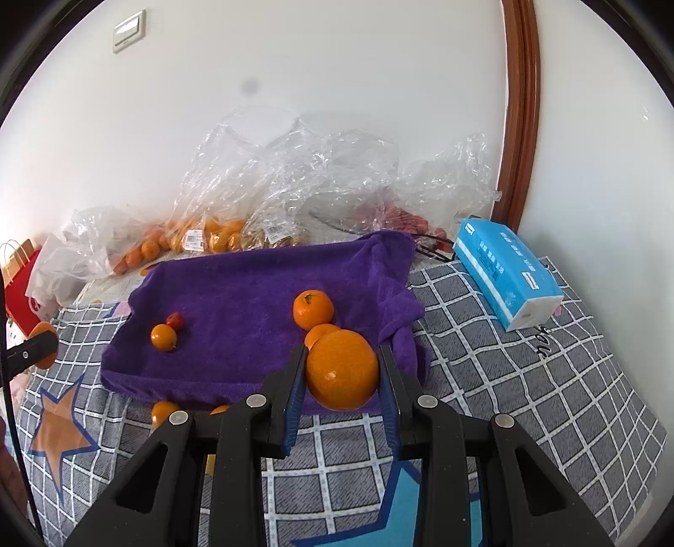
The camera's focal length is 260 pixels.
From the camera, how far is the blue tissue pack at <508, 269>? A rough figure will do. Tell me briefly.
Approximately 0.25 meters.
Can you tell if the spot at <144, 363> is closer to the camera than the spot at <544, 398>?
no
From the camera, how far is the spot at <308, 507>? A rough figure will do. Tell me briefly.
Estimated at 0.14 meters.
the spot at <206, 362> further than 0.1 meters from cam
yes
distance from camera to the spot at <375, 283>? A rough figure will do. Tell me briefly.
0.29 meters or so.
